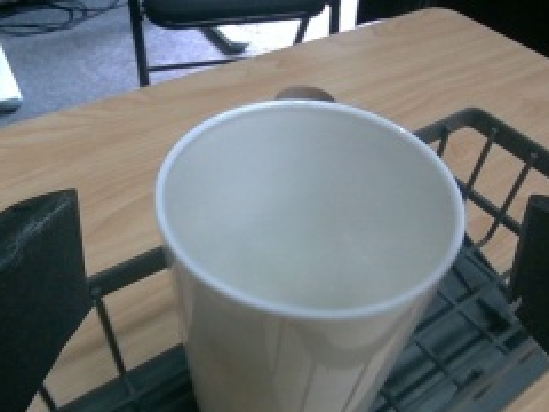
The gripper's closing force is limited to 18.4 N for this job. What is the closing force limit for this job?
18.4 N

farther from camera: the white paper cup located at (312, 271) than pixel (133, 83)?
no

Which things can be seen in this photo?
A white cup, a dark wire basket, a wooden table, part of a chair, some cables on the floor and two dark gripper fingers are in view.

Give the depth of pixel (460, 326) relative to the camera. (Unit: inches) Leave out the unit.
9.5

which one is more distant pixel (298, 394) or pixel (344, 186)
pixel (344, 186)

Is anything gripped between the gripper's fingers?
No, the fingers are wide apart and do not appear to be holding anything.

What is the distance between pixel (133, 83) and the white paper cup located at (312, 271), measured point to point in inches? Leave out the unit.
57.1

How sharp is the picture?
It is somewhat soft and grainy, with little fine detail.

